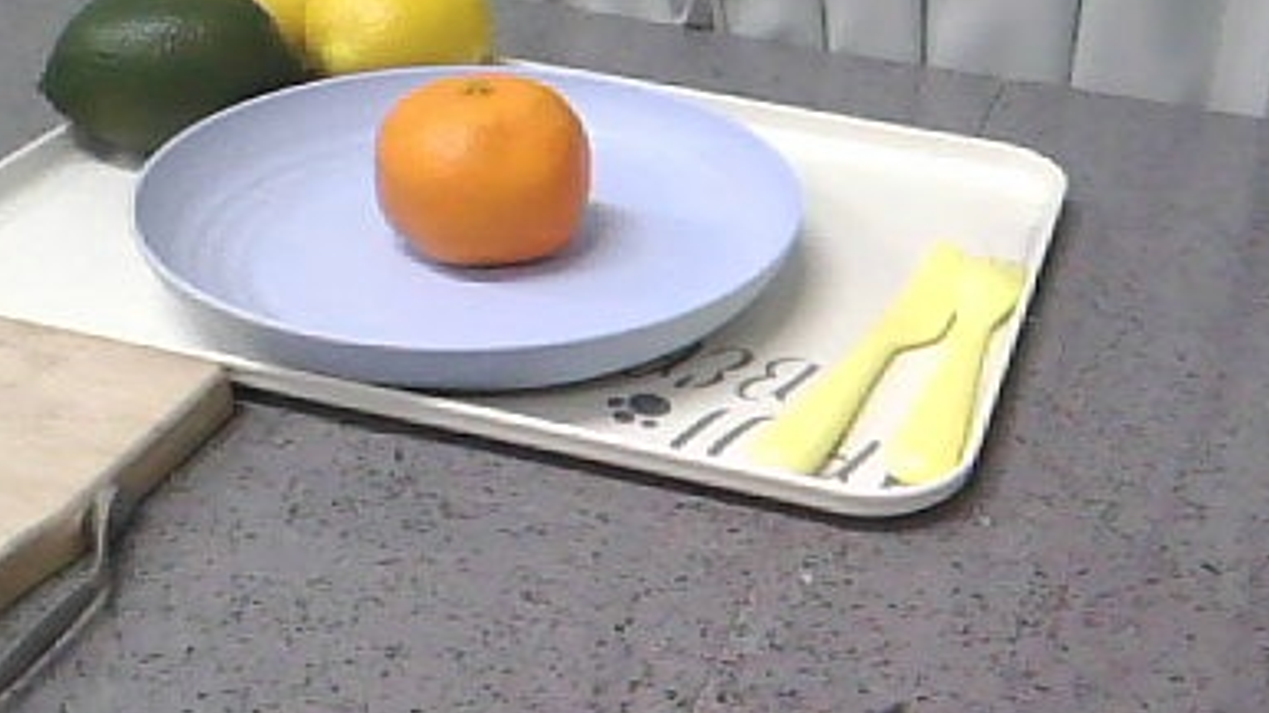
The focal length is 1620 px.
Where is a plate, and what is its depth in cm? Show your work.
Pixel: (258, 221)
Edge pixels: (140, 245), (800, 212)
Size in pixels = √((800 - 140)² + (245 - 212)²) = 661 px
Actual size ≈ 21.8 cm
Depth = focal length · actual size / size in pixels = 1620 · 21.8 / 661 = 53.4 cm
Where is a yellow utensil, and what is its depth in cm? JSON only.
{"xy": [800, 438], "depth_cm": 49.1}
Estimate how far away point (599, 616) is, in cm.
42.7
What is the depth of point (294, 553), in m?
0.440
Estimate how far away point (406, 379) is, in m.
0.478
